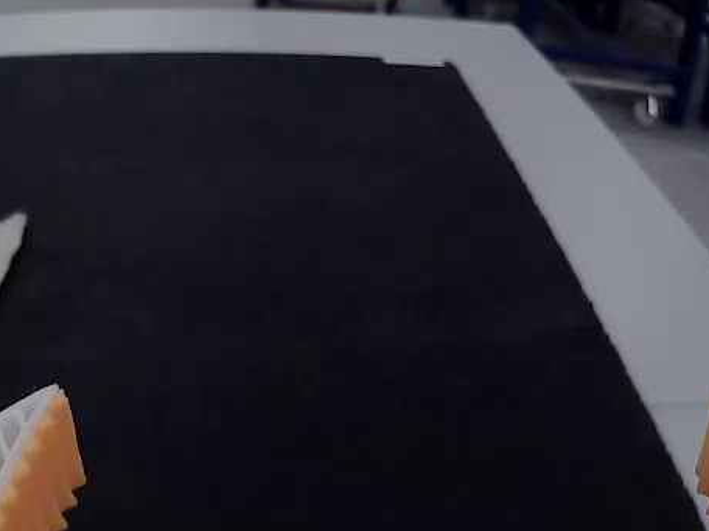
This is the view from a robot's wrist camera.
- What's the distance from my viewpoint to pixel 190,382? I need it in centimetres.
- About 41.2 cm.
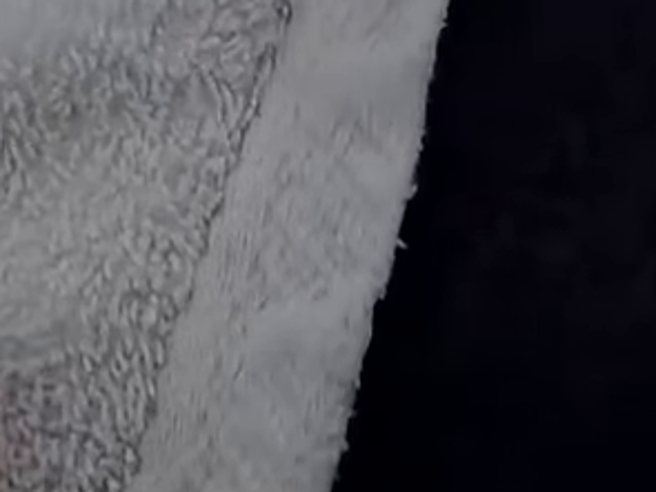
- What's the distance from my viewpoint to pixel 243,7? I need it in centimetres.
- About 14.9 cm.
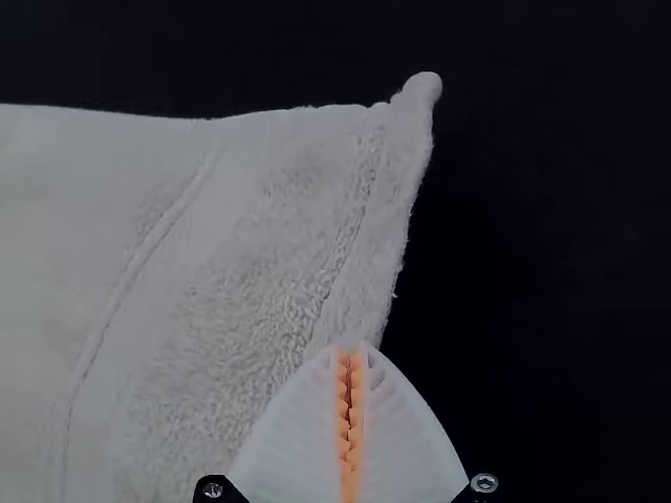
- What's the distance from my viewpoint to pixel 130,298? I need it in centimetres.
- About 19.0 cm.
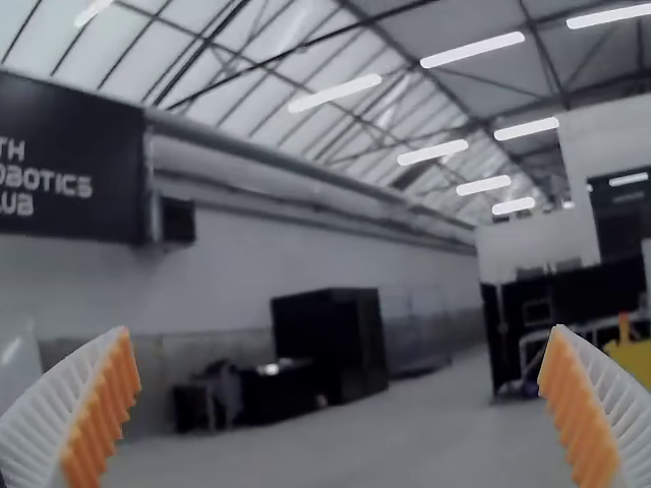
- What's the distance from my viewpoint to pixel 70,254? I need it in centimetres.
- About 273.2 cm.
